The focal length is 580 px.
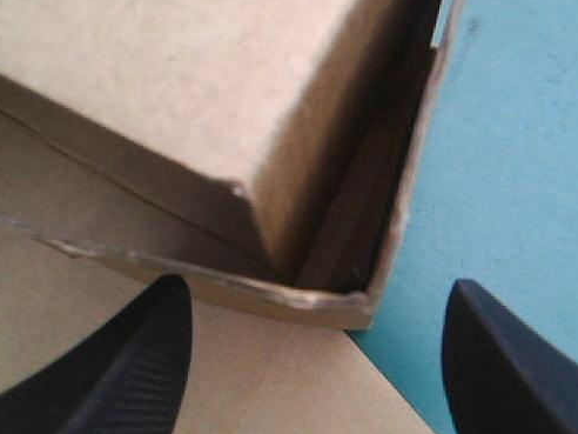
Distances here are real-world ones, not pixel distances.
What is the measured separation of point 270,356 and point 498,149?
0.14 metres

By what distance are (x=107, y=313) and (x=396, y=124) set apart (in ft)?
0.51

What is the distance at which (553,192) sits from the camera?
255 mm

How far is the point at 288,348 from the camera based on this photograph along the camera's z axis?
25.4 cm

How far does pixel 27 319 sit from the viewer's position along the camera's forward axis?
0.878ft

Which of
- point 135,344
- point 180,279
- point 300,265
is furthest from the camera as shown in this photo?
point 300,265

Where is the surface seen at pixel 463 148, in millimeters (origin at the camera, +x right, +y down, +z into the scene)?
(80, -31, 263)

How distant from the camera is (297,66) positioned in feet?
0.29

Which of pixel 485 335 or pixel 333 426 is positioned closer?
pixel 485 335

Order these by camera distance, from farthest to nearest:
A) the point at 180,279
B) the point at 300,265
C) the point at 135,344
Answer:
the point at 300,265
the point at 180,279
the point at 135,344

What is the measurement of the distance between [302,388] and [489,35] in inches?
7.23

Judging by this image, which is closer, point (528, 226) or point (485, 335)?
point (485, 335)

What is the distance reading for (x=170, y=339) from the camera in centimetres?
10.8

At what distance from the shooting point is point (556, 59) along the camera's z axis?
0.872 feet

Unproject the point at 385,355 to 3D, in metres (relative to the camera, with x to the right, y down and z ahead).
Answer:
(0.041, 0.058, 0.250)

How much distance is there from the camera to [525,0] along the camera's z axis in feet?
0.90

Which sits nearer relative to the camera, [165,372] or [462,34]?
[165,372]

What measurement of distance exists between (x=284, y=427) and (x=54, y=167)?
0.16 meters

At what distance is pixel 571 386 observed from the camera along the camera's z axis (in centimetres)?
8.2

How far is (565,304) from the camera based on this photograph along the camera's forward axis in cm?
24.6

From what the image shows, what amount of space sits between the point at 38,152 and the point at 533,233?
0.23m

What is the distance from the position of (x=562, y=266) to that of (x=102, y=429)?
220 mm

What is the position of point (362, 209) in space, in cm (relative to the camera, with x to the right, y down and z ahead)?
(3.3, -0.3, 26.2)
